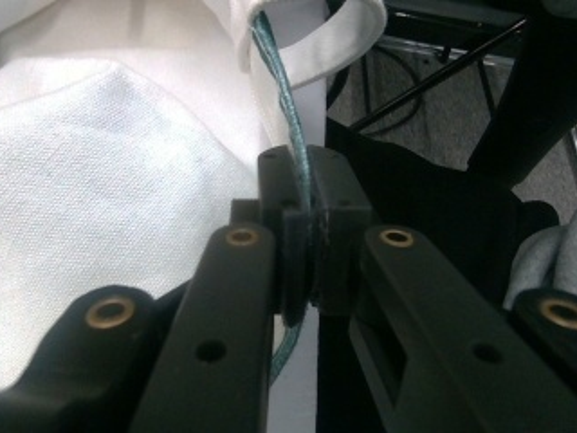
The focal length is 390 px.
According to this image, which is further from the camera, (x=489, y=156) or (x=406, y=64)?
(x=406, y=64)

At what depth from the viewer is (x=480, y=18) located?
2.086ft

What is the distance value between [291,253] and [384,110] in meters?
0.771

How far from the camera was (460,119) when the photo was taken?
1.011 m

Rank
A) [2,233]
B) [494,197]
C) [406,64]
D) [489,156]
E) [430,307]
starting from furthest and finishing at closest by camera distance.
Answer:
[406,64], [489,156], [494,197], [2,233], [430,307]

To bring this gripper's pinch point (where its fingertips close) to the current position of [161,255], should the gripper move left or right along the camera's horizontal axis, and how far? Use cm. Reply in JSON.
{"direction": "left", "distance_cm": 4.7}

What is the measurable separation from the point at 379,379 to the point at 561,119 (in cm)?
37.6

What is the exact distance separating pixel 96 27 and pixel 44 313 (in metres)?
0.153

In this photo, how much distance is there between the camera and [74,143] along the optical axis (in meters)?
0.148

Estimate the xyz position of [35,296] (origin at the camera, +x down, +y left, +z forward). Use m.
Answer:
(0.029, 0.093, 0.138)

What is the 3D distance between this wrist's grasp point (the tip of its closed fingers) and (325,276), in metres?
0.026

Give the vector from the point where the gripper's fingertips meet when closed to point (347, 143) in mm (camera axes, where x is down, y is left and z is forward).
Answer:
(-60, -52, 243)

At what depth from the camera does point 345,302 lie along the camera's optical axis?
0.093 m

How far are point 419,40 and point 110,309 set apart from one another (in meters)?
0.730

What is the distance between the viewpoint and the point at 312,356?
0.514ft

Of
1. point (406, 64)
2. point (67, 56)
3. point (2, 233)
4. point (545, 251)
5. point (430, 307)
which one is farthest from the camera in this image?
point (406, 64)

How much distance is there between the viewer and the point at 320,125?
209 millimetres

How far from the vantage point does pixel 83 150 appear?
0.487ft

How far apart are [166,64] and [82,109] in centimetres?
6.4

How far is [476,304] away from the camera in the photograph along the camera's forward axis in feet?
0.211

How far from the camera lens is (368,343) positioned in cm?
8.4

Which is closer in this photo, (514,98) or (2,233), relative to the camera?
(2,233)

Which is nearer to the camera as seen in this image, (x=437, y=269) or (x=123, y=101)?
(x=437, y=269)

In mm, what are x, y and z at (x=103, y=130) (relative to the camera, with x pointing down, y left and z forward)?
(-34, 74, 153)

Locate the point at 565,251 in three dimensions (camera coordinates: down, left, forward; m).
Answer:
(0.024, -0.191, 0.277)

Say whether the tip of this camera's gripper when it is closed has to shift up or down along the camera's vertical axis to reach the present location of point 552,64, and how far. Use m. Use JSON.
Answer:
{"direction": "up", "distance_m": 0.116}
